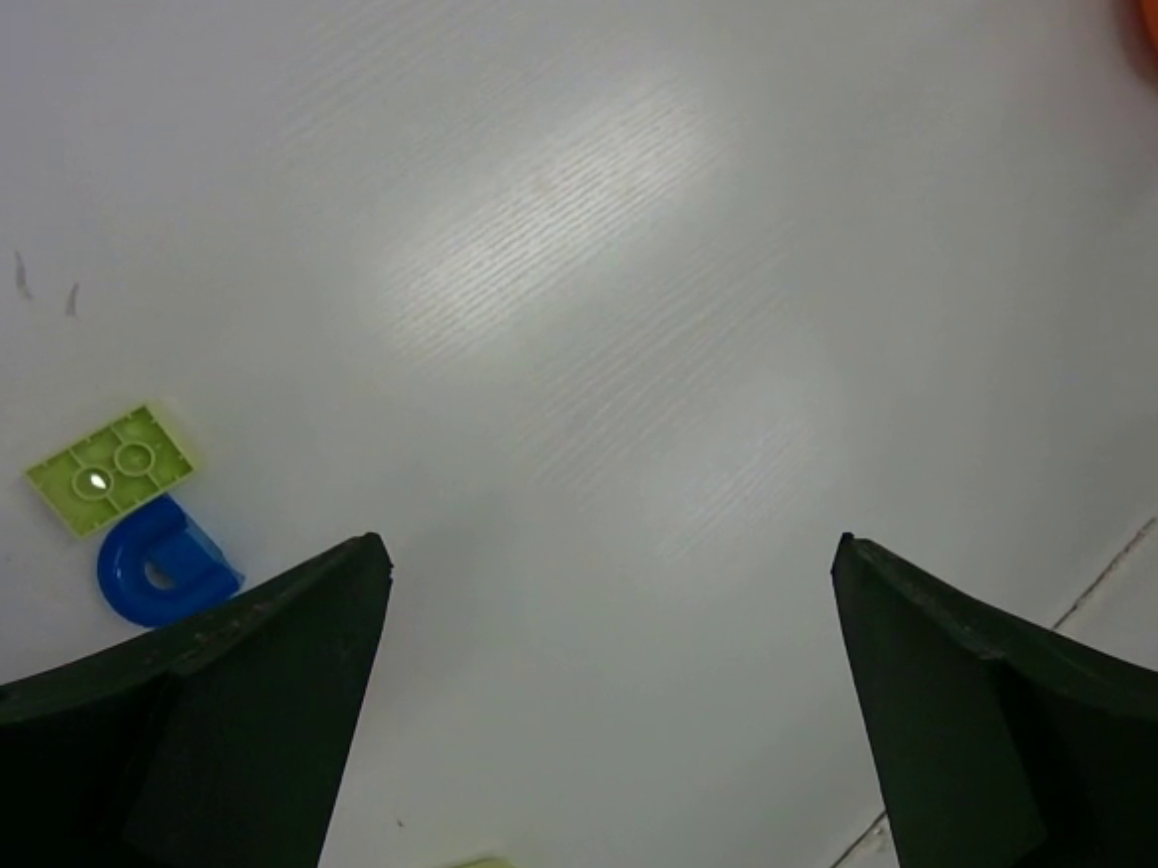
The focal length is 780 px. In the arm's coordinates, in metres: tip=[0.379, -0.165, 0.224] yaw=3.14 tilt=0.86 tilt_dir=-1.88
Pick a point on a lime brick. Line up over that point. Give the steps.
Lime brick: pixel (114, 467)
Going straight down, the gripper lands at: (468, 473)
Gap right in the picture ≈ -0.134 m
Gap up in the picture ≈ 0.008 m
Picture right, in the arm's axes = (cos(yaw), sin(yaw)) = (cos(3.14), sin(3.14)) = (-1.000, 0.002)
Picture up, in the arm's axes = (-sin(yaw), cos(yaw)) = (-0.002, -1.000)
Move = gap right * picture right + gap up * picture up = -0.134 * (-1.000, 0.002) + 0.008 * (-0.002, -1.000) = (0.134, -0.008) m
New position = tip + move = (0.379, -0.165) + (0.134, -0.008) = (0.513, -0.173) m
Distance to move = sqrt(0.134^2 + (-0.008)^2) = 0.134 m
Lined up to begin with (within 0.02 m)? 0.134 >= 0.02, so no
